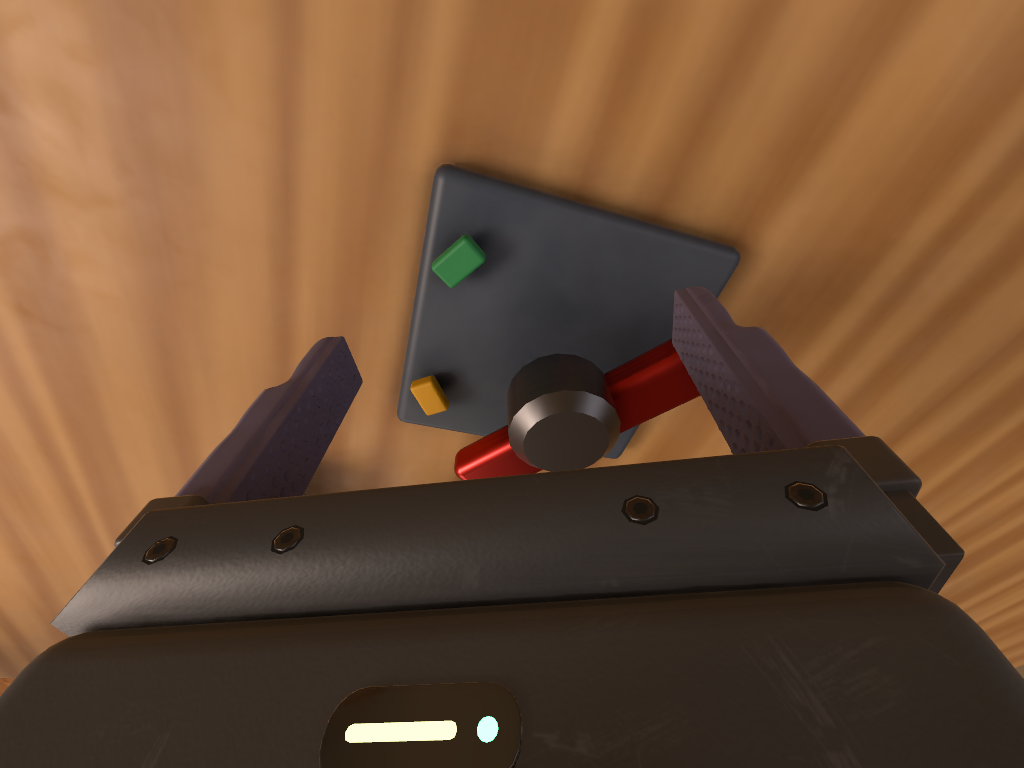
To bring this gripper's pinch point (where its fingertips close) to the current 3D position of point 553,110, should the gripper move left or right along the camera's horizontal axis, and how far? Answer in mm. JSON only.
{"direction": "right", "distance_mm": 19}

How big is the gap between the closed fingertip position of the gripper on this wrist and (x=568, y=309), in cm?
8.0

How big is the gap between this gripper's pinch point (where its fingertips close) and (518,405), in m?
0.04

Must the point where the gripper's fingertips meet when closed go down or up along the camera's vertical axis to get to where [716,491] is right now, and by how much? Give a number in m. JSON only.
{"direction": "down", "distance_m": 0.030}

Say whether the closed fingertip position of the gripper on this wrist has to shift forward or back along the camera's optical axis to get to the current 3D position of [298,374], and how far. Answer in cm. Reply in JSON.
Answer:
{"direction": "back", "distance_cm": 1.9}

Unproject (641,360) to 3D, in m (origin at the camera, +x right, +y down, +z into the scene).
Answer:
(0.056, -0.010, 0.190)

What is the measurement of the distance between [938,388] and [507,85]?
31.8 centimetres

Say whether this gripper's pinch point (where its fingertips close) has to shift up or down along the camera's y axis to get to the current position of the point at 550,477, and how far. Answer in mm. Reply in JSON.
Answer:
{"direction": "down", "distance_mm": 30}

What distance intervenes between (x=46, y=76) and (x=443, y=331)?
7.10 inches

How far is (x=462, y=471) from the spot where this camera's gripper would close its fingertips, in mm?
90

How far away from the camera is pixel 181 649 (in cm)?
5.2

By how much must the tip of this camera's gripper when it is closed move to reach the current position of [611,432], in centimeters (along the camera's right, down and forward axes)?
(4.3, 3.5, 2.9)

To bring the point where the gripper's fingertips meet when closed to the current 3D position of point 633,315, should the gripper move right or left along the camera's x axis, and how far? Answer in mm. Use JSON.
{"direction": "right", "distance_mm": 64}

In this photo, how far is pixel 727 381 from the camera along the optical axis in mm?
103

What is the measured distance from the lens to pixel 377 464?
12.19 inches

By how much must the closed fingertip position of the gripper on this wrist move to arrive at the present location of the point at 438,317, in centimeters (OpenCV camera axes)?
(-3.6, -1.8, 7.2)

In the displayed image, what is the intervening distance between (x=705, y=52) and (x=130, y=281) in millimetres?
283

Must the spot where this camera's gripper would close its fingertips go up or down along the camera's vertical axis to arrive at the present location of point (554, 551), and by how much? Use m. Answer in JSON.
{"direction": "down", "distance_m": 0.037}

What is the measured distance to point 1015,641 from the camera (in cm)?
53.6

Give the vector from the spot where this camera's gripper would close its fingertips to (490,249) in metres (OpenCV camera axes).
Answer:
(-0.008, -0.046, 0.051)
